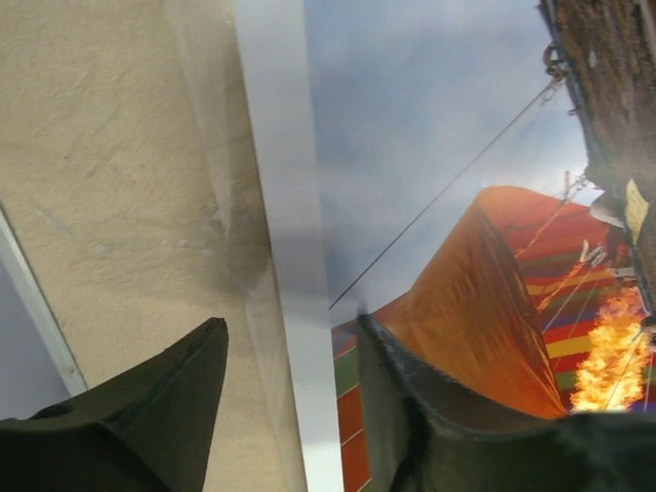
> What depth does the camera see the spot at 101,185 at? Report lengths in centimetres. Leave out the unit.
13.5
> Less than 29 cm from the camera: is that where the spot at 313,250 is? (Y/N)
Y
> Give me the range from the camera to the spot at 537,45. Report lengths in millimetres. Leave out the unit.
109
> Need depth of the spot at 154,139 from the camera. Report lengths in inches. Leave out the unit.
5.0
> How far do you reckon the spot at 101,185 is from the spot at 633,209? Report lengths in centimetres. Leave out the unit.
15.9
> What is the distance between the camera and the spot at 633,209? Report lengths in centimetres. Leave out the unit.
12.8
